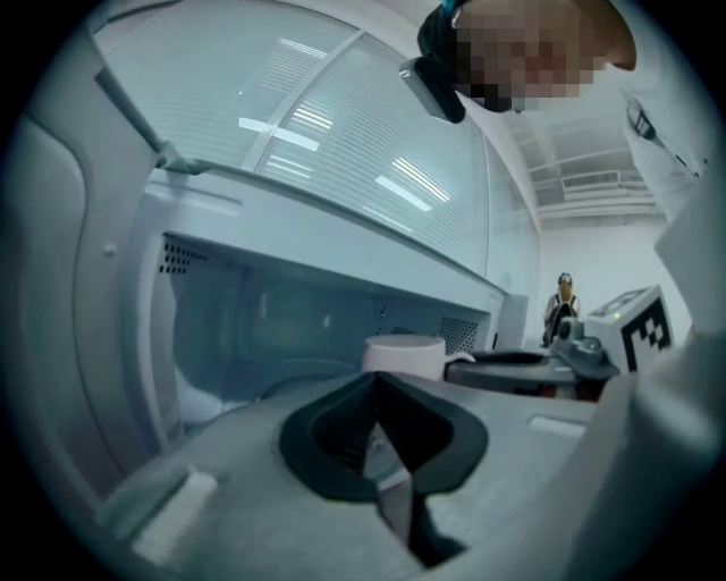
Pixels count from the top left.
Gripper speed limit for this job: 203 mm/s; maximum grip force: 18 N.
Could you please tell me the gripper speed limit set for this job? The gripper speed limit for this job is 203 mm/s.
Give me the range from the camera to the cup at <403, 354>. 0.127 m
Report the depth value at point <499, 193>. 1.129 m
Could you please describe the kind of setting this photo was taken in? It is an indoor room with glass partition panels and bright ceiling lights.
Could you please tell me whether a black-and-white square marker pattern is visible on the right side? Yes, it is.
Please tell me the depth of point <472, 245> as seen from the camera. 0.857 m
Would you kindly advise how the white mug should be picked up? Grip it gently by the handle or sides, keeping it upright.
